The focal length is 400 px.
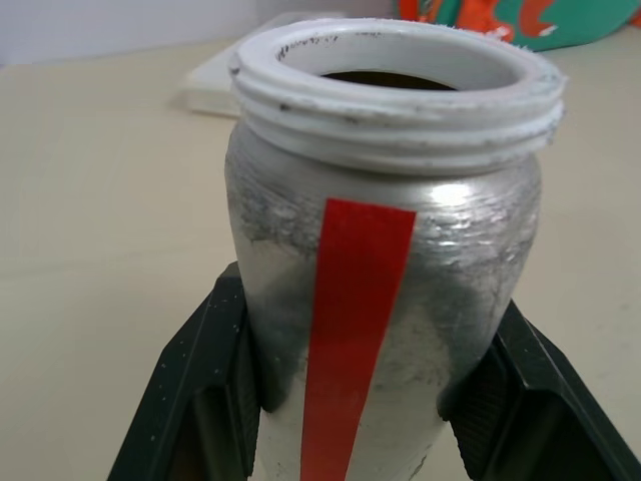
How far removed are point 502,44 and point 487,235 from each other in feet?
0.10

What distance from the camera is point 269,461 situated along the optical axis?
3.42 inches

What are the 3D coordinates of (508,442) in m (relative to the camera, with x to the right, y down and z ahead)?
(0.029, 0.032, 0.062)

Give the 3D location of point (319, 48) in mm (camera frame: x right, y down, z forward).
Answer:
(0, -31, 64)

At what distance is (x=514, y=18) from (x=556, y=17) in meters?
0.05

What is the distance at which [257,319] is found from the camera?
6.3 cm

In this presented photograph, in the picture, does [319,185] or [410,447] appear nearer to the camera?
[319,185]

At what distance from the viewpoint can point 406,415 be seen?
0.214 feet

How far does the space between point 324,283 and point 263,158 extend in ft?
0.06

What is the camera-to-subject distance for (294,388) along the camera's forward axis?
0.07 meters

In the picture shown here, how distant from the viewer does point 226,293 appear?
0.07 metres

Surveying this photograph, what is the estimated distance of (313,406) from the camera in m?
0.07

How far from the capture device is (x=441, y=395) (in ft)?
0.21

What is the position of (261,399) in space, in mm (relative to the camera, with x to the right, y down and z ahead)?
(-12, 31, 76)

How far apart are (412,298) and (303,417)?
1.22 inches

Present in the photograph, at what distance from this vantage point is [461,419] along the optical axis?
7.2 centimetres

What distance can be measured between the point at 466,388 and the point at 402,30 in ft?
0.20

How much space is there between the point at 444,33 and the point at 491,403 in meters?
0.06

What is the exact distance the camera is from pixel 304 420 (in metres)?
0.07

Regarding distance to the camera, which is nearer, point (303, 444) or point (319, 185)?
point (319, 185)
